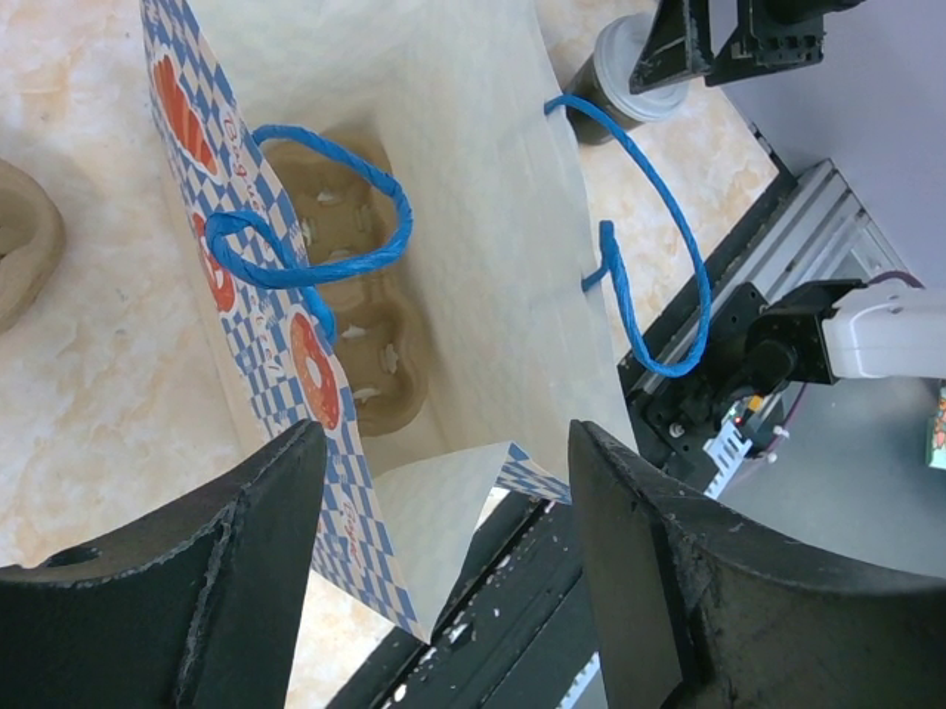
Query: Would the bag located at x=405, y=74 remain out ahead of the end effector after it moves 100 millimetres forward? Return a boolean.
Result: true
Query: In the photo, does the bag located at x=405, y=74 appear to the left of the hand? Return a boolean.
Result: true
